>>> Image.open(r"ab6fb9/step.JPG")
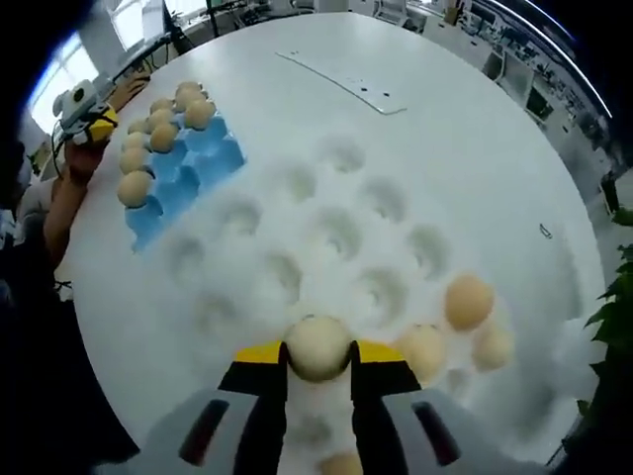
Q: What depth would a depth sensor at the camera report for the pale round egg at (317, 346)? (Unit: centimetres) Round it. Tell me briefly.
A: 10 cm.
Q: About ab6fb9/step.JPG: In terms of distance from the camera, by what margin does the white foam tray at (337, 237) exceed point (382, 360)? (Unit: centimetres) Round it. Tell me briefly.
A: Roughly 7 cm farther from the camera.
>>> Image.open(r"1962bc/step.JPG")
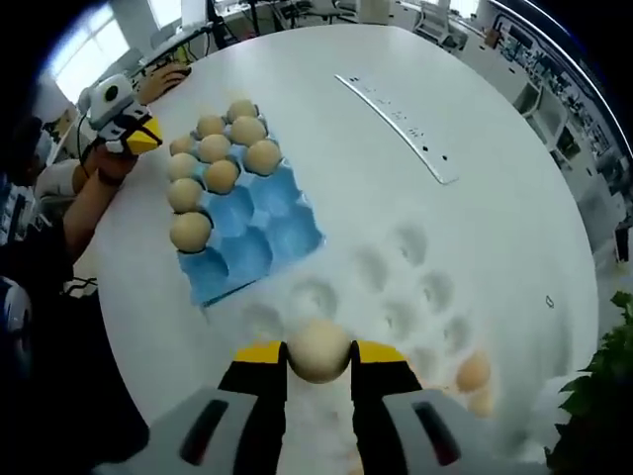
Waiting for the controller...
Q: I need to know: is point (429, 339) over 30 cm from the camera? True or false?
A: false
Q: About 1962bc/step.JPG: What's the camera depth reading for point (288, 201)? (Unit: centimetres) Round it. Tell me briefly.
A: Roughly 21 cm from the viewpoint.
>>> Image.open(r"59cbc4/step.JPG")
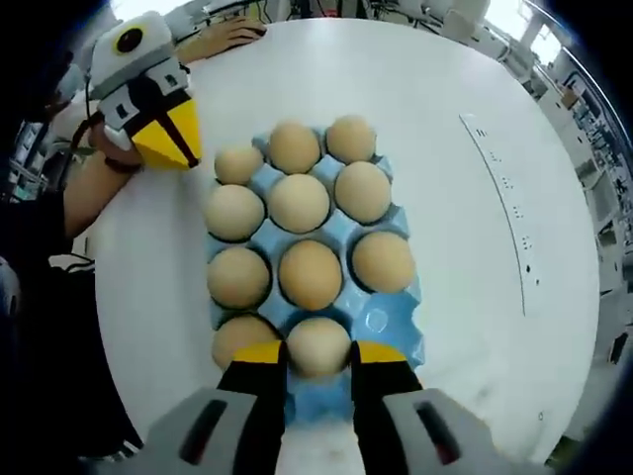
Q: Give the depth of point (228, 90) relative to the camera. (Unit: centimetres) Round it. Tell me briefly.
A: Estimated at 23 cm.
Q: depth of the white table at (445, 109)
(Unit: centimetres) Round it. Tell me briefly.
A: The depth is 22 cm.
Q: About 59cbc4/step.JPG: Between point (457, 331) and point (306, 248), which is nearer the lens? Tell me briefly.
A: point (306, 248)
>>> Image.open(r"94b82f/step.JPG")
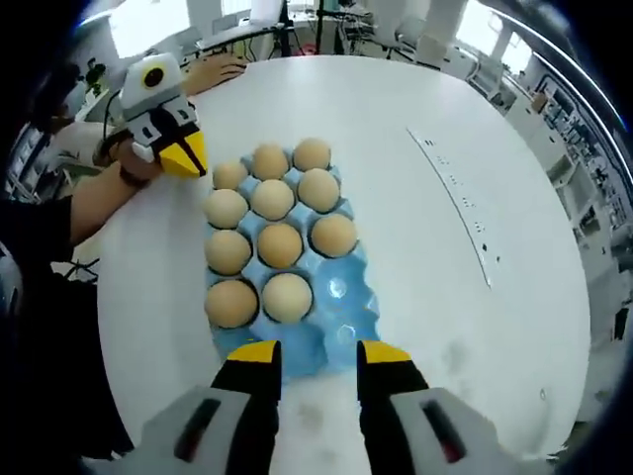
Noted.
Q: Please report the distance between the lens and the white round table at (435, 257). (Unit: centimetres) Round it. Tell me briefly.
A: Its depth is about 23 cm.
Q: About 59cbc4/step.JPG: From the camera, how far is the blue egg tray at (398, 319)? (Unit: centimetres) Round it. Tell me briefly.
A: Estimated at 14 cm.
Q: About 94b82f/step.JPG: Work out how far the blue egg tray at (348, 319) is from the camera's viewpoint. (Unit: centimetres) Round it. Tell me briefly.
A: It's roughly 17 cm from the lens.
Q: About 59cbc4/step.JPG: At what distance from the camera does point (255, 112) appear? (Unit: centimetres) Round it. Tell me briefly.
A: I'd say 21 cm.
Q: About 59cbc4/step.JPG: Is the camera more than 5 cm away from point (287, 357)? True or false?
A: true
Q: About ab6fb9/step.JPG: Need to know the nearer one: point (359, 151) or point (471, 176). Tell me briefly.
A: Point (359, 151), by the look of it.
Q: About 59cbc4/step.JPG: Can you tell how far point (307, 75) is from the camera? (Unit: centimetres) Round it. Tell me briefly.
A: It's roughly 23 cm from the lens.
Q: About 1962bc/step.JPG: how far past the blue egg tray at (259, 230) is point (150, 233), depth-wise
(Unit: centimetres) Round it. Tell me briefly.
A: Point (150, 233) is farther by 4 cm.
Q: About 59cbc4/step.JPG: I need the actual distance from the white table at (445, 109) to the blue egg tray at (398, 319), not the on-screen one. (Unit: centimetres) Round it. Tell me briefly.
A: It's about 30 cm.
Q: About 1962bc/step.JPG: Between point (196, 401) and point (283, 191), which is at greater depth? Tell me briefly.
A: The more distant is point (283, 191).
